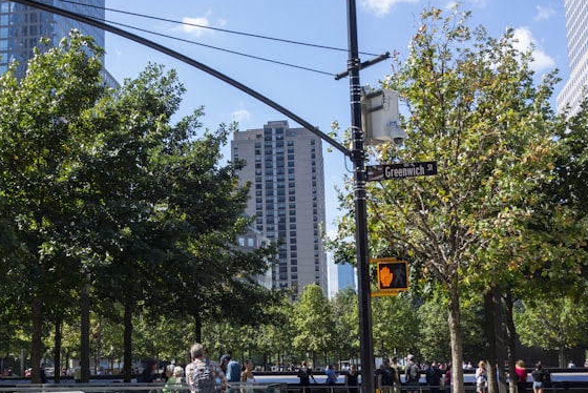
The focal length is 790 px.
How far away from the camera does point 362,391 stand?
1277 centimetres

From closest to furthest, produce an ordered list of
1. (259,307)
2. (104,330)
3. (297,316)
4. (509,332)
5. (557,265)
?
(557,265) < (509,332) < (259,307) < (104,330) < (297,316)

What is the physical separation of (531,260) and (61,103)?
13307 millimetres

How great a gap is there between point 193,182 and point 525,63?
1333 cm

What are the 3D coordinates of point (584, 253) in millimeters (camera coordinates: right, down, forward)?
(6351, 1275, 17802)

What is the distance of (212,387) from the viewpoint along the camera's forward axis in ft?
42.1

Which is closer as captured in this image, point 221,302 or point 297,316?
point 221,302

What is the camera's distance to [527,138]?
59.2 feet

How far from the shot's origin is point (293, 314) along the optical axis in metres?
78.0

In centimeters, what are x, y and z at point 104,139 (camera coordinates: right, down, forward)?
(-535, -162, 2205)

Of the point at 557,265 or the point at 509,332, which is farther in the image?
the point at 509,332

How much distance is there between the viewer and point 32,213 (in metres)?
21.5

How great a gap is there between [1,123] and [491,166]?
42.4 feet

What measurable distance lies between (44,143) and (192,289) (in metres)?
9.53

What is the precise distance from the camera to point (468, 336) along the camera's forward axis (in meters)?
67.3

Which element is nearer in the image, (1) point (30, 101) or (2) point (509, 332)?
(1) point (30, 101)

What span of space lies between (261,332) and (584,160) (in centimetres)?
5707

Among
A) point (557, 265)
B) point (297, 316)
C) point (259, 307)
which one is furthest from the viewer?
point (297, 316)

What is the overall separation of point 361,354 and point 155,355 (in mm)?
57717

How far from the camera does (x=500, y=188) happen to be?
15844 millimetres

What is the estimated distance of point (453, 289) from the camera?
53.0 ft

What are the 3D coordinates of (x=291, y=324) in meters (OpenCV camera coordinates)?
(-0.26, 12.58, 77.32)

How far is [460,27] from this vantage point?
17.4 metres
